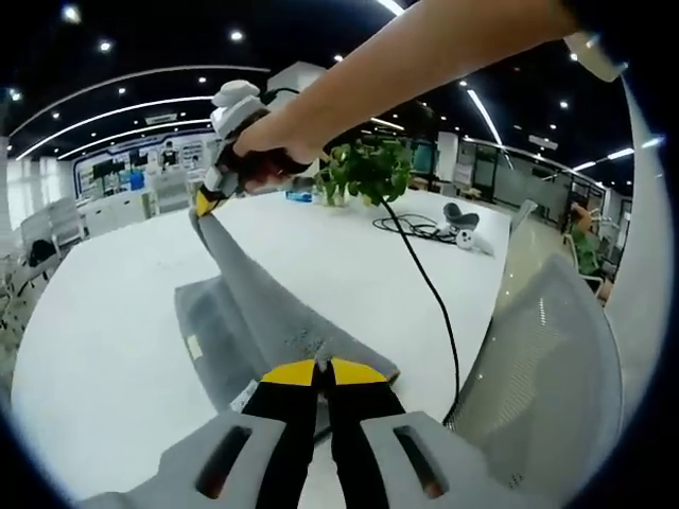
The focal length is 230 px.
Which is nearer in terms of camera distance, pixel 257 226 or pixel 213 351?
pixel 213 351

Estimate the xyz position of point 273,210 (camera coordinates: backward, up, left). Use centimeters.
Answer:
(-88.5, 19.7, 24.9)

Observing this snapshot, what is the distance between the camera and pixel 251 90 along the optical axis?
20.7 centimetres

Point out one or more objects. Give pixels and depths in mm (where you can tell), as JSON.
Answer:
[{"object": "black cable", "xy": [431, 286]}, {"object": "grey mesh chair", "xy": [541, 371]}, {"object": "grey towel", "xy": [255, 318]}, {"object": "white table", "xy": [117, 350]}, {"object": "potted plant", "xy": [367, 171], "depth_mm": 763}]

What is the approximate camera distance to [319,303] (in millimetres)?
361

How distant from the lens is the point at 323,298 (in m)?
0.375

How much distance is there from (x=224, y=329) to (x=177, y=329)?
0.080 meters

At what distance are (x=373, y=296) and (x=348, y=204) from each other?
0.741 meters

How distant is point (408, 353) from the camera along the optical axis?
26.9 cm

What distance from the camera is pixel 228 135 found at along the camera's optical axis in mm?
219

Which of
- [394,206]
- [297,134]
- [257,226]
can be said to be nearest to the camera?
[297,134]

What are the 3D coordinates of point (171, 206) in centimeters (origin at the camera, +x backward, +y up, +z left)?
(-214.5, 63.4, 196.6)

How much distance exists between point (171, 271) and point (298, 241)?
0.338m

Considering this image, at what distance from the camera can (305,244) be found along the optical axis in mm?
576

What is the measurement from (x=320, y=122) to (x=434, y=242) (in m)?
0.579

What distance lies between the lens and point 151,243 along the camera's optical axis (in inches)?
21.46

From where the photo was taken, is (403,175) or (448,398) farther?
(403,175)

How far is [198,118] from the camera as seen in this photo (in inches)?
171.73
